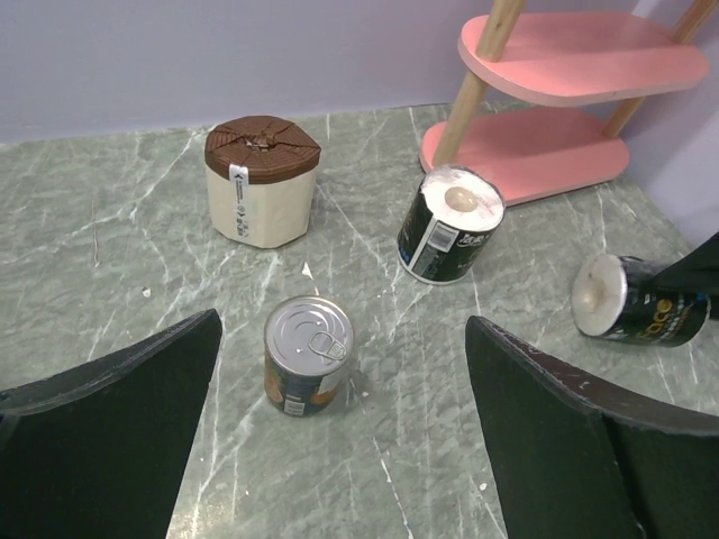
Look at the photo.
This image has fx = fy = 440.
If the brown lid and the black-printed roll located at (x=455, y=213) traded places, would the brown lid then be on the left or right of the black-printed roll in the photo? right
Which should a helper touch first if told to work through the objects from left to right in this photo, the black-printed roll or the brown lid? the brown lid
